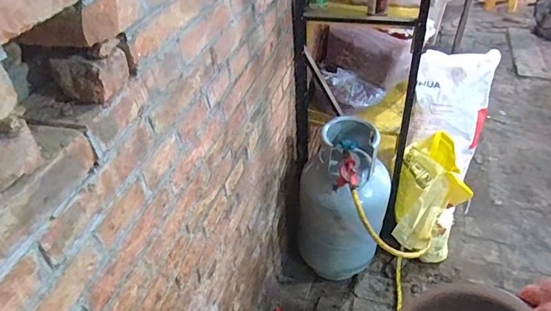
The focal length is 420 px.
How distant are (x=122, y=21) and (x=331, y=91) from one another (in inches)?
44.46

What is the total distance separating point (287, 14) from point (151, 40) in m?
0.781

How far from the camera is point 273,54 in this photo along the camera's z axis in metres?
1.244

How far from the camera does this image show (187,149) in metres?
0.791

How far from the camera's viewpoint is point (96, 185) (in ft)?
1.818

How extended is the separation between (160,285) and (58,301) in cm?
25.1

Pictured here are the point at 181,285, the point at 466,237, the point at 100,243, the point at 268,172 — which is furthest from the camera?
the point at 466,237

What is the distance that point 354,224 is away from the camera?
1408 millimetres

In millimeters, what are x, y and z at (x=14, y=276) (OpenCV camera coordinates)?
(-273, 127, 444)

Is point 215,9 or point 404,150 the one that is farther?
point 404,150

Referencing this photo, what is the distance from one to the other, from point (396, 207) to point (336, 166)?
41.8 cm

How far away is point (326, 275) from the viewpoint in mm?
1740

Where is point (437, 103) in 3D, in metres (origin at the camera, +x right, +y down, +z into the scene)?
(0.663, -0.210, 1.733)

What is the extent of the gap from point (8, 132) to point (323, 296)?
1476 millimetres

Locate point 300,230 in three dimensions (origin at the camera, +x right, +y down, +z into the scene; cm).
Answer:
(10.1, 30.8, 173.9)

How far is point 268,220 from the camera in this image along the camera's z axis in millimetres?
1423

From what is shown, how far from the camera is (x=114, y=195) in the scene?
0.593 m

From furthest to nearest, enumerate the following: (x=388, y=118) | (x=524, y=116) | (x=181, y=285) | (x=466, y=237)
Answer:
(x=524, y=116) > (x=466, y=237) > (x=388, y=118) > (x=181, y=285)

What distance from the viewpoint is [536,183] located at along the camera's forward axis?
209.5 centimetres

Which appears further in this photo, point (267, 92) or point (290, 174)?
point (290, 174)

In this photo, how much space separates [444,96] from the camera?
1.710 m

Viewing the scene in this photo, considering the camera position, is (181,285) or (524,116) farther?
(524,116)

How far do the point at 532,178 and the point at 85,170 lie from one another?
2.206 meters
